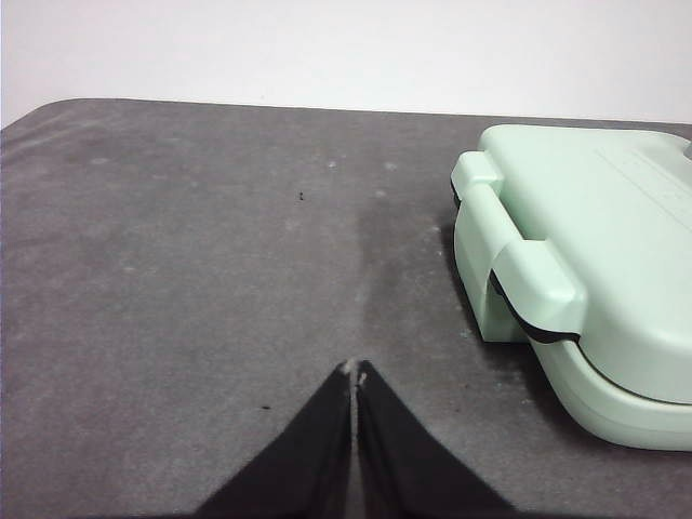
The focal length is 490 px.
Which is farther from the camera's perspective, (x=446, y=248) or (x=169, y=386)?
(x=446, y=248)

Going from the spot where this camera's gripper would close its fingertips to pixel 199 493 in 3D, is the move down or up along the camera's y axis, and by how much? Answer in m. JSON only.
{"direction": "down", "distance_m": 0.073}

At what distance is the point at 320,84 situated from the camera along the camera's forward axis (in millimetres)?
679

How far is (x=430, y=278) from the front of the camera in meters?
0.360

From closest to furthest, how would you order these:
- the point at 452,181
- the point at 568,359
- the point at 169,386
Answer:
the point at 568,359 → the point at 169,386 → the point at 452,181

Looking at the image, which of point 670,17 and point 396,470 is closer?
point 396,470

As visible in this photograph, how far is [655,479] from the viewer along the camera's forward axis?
0.232 meters

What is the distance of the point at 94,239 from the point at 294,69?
39.4cm

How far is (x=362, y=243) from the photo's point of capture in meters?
0.394

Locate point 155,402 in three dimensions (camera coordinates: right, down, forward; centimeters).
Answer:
(-10.3, 7.4, 25.5)

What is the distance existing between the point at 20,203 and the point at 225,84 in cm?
33.6

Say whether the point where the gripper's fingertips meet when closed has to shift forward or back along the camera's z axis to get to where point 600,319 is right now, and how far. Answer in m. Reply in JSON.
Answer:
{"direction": "forward", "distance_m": 0.085}

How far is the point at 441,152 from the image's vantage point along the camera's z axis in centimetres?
56.9

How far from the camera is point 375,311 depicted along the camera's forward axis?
0.325 m

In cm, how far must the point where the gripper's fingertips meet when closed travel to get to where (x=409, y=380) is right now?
16.1

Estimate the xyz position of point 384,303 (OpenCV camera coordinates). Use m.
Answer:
(0.020, 0.030, 0.333)

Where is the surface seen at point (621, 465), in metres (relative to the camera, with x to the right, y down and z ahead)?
(0.129, 0.099, 0.238)

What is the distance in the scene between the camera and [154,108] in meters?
0.650

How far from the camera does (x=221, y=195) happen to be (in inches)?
17.79

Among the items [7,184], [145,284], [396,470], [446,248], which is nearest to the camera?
[396,470]

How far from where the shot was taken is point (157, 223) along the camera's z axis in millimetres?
405

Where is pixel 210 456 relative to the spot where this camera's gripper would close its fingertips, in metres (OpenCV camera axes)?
(-0.068, 0.063, 0.108)

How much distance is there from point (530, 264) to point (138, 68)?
616 mm

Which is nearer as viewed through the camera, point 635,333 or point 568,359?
point 635,333

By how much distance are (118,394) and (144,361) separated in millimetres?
24

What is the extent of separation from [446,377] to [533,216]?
10.3 centimetres

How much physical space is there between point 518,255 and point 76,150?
0.478m
